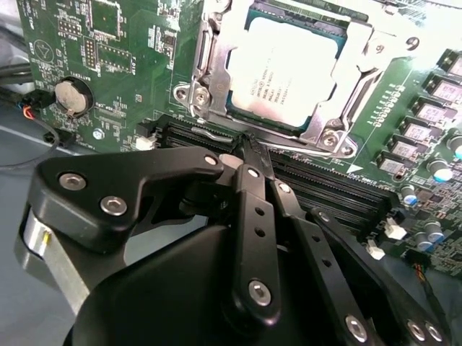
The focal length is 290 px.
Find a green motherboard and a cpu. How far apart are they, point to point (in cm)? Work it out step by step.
Green motherboard: at (123, 80), depth: about 16.3 cm
Cpu: at (285, 68), depth: about 13.0 cm
Gap across the image: about 8.6 cm
Depth gap = 16.3 - 13.0 = 3.3 cm
Distance = sqrt(gap across the image^2 + depth gap^2) = sqrt(8.6^2 + 3.3^2) = 9.2 cm
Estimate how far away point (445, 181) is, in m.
0.150
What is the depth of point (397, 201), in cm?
15.8
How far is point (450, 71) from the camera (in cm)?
11.6
